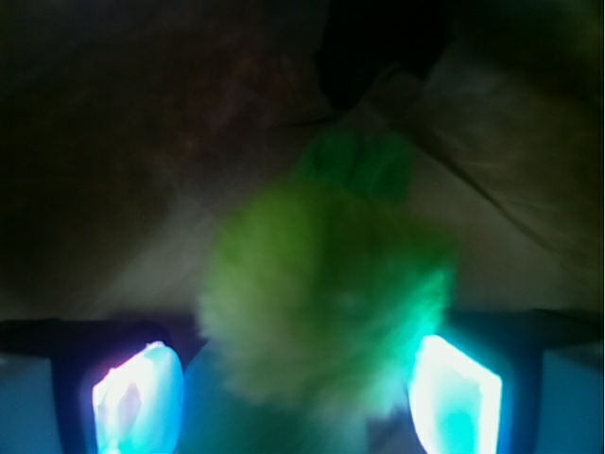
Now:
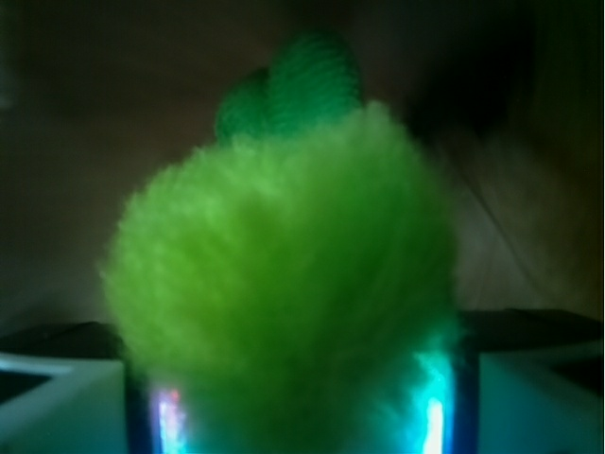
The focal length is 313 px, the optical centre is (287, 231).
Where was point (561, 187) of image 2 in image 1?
[553, 107]
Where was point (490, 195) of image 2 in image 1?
[458, 145]
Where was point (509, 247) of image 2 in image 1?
[499, 206]
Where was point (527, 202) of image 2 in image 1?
[511, 141]
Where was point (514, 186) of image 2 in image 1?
[490, 123]
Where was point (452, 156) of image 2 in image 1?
[393, 106]
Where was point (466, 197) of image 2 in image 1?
[426, 156]
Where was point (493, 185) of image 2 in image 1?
[461, 130]
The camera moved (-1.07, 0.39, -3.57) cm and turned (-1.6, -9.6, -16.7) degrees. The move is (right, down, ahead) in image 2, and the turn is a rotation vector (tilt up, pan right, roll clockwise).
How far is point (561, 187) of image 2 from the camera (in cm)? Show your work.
Same point in image 1: (553, 107)
Lens distortion: too large to triangulate
Estimated depth ≈ 8.2 cm
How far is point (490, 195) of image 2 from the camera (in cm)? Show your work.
Same point in image 1: (458, 145)
Lens distortion: too large to triangulate
Estimated depth ≈ 9.7 cm
